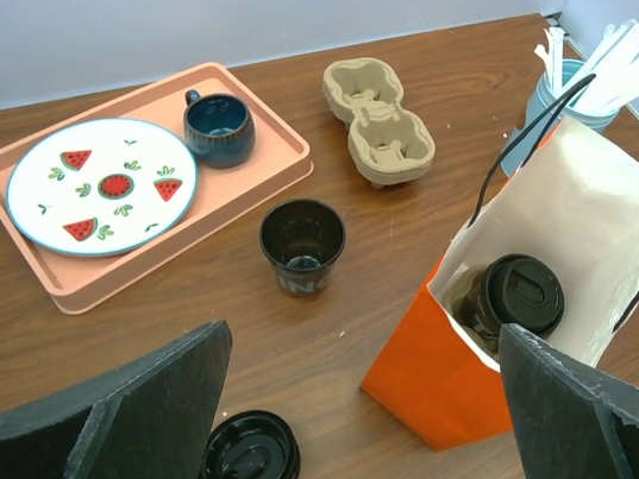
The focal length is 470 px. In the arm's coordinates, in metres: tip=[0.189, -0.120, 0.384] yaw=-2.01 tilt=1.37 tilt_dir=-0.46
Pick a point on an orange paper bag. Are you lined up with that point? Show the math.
Orange paper bag: pixel (583, 209)
Spot straight below the gripper: (328, 465)
Offset right in the image ≈ 0.213 m
Offset up in the image ≈ 0.195 m
Image right, in the arm's axes = (cos(yaw), sin(yaw)) = (cos(-2.01), sin(-2.01)) = (-0.425, -0.905)
Image up, in the arm's axes = (-sin(yaw), cos(yaw)) = (0.905, -0.425)
Move = offset right × image right + offset up × image up = 0.213 × (-0.425, -0.905) + 0.195 × (0.905, -0.425) = (0.086, -0.276) m
New position = tip + move = (0.189, -0.120) + (0.086, -0.276) = (0.275, -0.396) m
Distance to move = √(0.086² + (-0.276)²) = 0.289 m
Lined up (within 0.02 m)? 0.289 ≥ 0.02, so no
